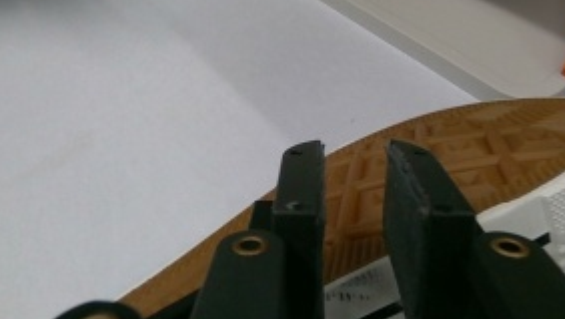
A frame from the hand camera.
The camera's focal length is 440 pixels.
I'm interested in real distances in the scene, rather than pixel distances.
Find the distance between point (x=435, y=207) and point (x=395, y=101). No need to be exact.
7 inches
Tell me how far it is between point (x=421, y=37) and point (x=113, y=249). No need to be exact.
8 inches
Point (x=539, y=175) is how far from the camera? No need to be exact.
4 inches
